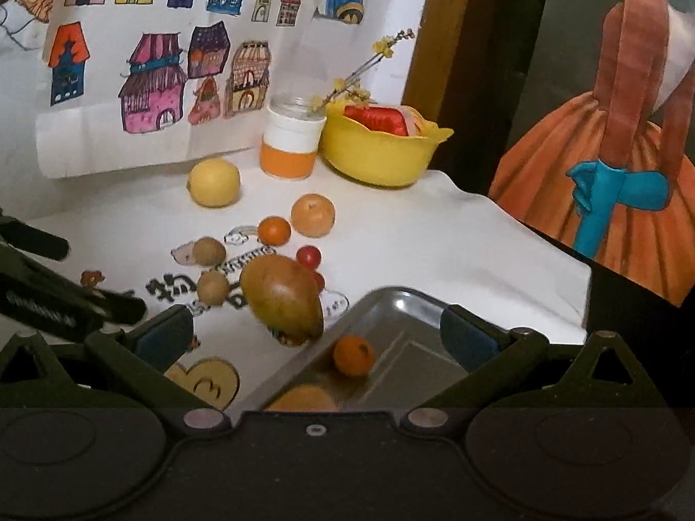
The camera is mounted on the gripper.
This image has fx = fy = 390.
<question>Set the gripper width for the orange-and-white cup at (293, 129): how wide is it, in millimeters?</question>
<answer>76 mm</answer>
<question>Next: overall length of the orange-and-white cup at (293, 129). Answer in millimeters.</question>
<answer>119 mm</answer>
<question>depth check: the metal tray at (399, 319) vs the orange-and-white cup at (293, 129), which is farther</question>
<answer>the orange-and-white cup</answer>
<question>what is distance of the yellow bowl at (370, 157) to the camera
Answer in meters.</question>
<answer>0.530 m</answer>
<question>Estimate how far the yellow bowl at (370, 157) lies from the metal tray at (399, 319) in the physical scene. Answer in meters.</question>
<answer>0.269 m</answer>
